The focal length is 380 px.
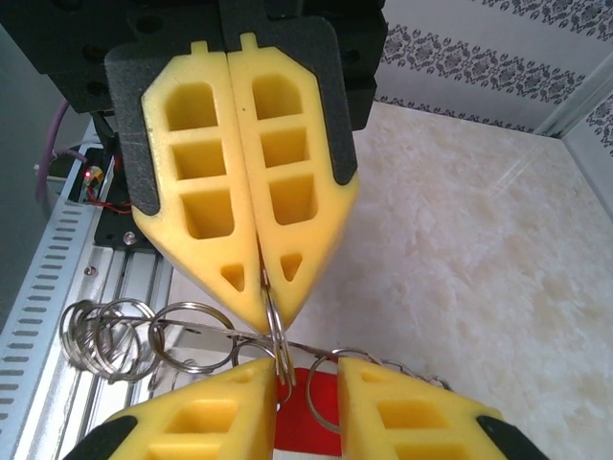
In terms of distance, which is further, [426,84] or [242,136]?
[426,84]

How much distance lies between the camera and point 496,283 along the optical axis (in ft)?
1.64

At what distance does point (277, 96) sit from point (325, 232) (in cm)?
3.5

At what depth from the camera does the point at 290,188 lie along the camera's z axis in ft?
0.29

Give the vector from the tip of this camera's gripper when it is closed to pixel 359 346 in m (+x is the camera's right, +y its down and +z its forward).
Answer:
(0.055, 0.083, 0.305)

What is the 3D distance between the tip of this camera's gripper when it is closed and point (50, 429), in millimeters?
304

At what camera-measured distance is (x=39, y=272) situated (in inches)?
13.89

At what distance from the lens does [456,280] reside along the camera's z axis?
483mm

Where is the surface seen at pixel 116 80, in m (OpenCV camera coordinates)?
(-0.042, -0.034, 0.083)

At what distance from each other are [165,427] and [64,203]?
1.361ft

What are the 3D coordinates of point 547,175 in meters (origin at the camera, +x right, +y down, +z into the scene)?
(0.437, -0.106, 0.677)

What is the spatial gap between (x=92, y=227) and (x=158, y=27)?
0.36 metres

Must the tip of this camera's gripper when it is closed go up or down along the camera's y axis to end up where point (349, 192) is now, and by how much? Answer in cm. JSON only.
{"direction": "up", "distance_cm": 4.5}

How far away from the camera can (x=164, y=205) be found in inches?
3.22

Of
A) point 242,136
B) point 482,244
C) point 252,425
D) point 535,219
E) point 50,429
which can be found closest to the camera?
point 252,425

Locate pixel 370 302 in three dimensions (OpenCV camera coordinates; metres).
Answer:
(0.073, 0.078, 0.432)

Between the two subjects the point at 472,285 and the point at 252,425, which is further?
the point at 472,285

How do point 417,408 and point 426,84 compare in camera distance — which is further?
point 426,84

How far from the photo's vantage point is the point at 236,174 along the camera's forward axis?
8.4 cm

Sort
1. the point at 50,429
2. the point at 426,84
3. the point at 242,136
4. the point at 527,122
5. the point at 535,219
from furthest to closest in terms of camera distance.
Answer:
the point at 527,122 > the point at 426,84 > the point at 535,219 > the point at 50,429 > the point at 242,136

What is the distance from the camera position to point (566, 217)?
622mm

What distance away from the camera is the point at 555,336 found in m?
0.47

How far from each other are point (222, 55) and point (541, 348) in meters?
0.52

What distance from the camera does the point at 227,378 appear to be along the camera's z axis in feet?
0.26

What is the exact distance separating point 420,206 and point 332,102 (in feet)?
1.58

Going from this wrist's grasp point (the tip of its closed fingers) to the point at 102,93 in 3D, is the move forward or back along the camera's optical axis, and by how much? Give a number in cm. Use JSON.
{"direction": "forward", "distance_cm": 2.0}
